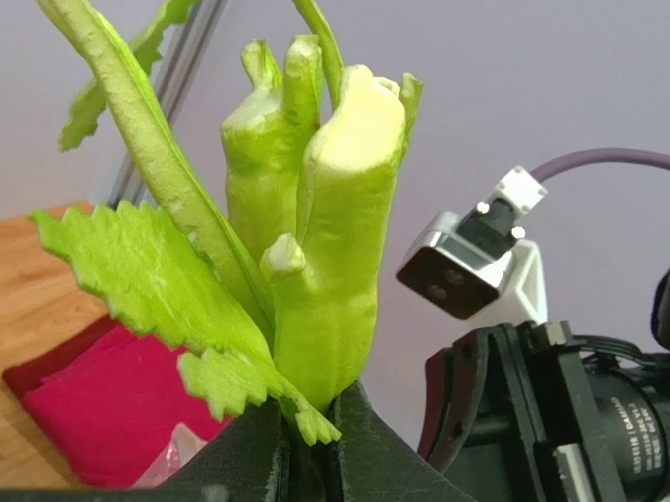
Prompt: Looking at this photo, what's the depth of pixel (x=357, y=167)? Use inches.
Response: 3.7 in

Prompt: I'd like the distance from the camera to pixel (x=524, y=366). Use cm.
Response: 25.0 cm

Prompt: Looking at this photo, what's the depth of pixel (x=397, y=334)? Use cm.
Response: 74.2 cm

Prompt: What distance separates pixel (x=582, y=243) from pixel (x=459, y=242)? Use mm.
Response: 390 mm

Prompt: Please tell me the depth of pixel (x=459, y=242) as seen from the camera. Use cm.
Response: 28.1 cm

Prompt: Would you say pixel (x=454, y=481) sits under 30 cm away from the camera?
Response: Yes

